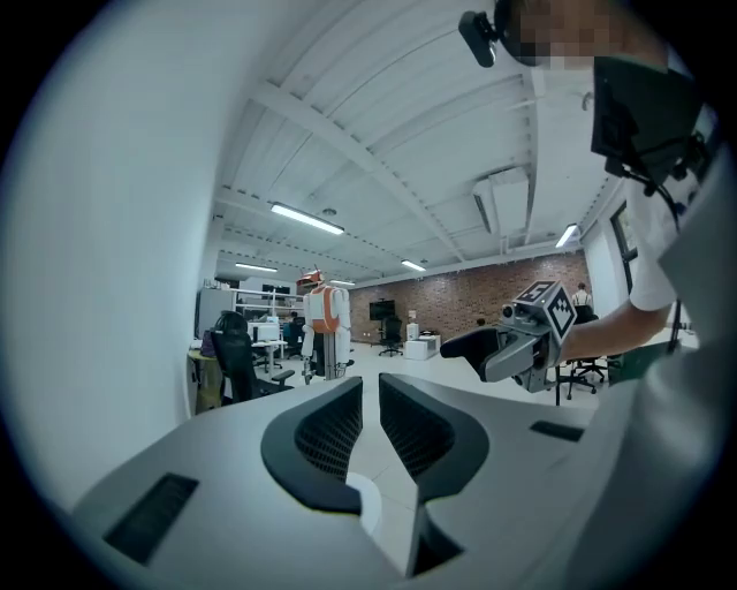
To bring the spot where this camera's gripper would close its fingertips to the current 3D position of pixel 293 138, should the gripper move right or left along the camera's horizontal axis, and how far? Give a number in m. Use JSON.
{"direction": "left", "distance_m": 0.823}

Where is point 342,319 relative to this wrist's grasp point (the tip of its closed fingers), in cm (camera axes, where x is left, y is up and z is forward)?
(23.5, -19.4, 131.1)

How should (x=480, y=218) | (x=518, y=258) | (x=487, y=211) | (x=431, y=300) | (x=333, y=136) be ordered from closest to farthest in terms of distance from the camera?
(x=333, y=136) → (x=487, y=211) → (x=480, y=218) → (x=518, y=258) → (x=431, y=300)

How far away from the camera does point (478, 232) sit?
11.098 ft

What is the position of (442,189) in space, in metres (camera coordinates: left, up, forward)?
(-1.086, 1.501, 2.272)

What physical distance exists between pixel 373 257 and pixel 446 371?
11.794 feet

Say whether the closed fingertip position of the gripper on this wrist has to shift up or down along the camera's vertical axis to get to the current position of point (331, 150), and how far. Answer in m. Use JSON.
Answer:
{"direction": "up", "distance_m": 1.634}

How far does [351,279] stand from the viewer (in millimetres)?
5998

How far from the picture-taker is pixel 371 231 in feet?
11.826

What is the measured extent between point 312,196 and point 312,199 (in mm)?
88

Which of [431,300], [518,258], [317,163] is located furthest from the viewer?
[431,300]

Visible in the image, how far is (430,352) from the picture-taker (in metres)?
4.360

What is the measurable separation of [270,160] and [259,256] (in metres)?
3.673

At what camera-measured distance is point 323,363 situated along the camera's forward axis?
2014 mm

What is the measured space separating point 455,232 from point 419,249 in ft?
3.772

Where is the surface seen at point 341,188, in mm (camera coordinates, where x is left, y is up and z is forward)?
(410, 1466, 2280)

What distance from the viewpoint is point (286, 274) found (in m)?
5.275

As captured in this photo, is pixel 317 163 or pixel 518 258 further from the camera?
pixel 518 258

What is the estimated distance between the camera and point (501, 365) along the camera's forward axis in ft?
0.473

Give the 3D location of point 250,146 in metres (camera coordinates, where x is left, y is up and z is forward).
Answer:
(1.332, 1.600, 1.373)

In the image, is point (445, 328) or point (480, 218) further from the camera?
point (445, 328)

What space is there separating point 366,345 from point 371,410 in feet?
13.736

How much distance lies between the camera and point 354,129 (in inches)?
54.37

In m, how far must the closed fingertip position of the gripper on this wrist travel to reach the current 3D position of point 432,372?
3.535

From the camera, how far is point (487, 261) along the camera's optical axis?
4.420 m

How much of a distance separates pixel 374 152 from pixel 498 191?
1.620 metres

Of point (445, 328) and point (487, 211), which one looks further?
point (445, 328)
